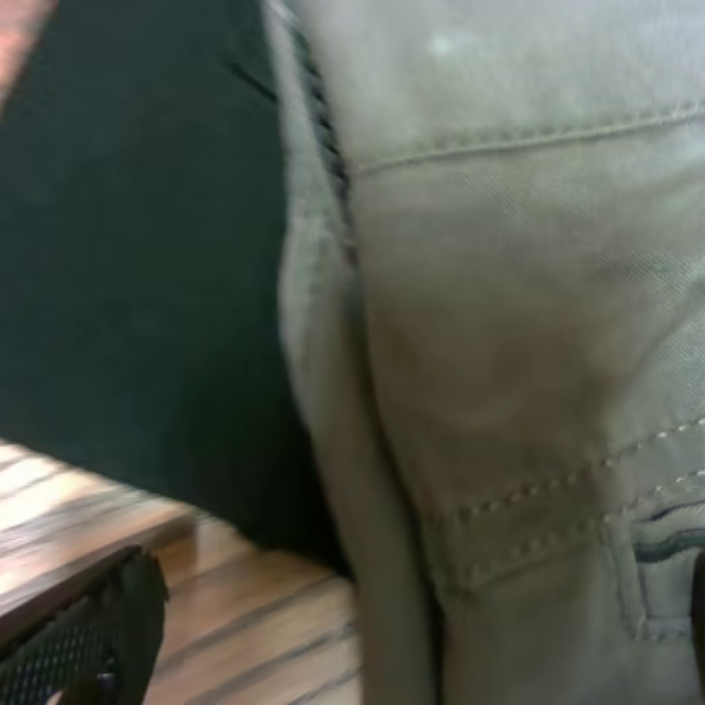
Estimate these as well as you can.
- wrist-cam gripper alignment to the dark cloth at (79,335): 0.058 m left, then 0.030 m up
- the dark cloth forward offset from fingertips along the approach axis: 0.024 m
